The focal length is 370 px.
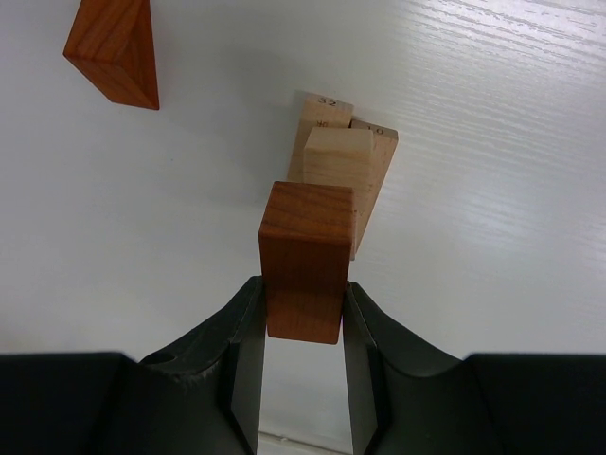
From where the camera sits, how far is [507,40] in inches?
6.41

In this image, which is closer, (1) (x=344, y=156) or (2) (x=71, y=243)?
(1) (x=344, y=156)

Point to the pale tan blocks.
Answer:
[339, 180]

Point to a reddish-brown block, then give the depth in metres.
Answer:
(306,256), 0.119 metres

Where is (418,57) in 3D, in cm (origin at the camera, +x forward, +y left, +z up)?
(17.2, -5.0, 8.1)

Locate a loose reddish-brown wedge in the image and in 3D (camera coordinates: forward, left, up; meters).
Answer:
(114, 48), at (0.167, 0.089, 0.083)

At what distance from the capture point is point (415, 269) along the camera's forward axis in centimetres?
24.1

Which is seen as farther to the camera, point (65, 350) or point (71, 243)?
point (65, 350)

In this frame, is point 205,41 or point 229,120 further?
point 229,120

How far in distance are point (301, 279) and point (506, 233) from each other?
0.488 ft

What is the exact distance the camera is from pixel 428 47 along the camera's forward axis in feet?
0.555

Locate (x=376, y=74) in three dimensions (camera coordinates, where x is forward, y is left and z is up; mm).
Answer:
(179, -32, 76)

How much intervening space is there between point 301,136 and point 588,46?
0.133 metres

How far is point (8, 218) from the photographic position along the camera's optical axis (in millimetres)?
271

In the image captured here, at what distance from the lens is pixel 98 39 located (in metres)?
0.168

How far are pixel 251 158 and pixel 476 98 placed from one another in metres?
0.122

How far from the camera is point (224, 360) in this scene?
0.070 m

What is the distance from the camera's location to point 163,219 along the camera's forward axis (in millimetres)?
250

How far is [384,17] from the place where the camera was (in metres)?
0.165

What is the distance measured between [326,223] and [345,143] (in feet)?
0.202
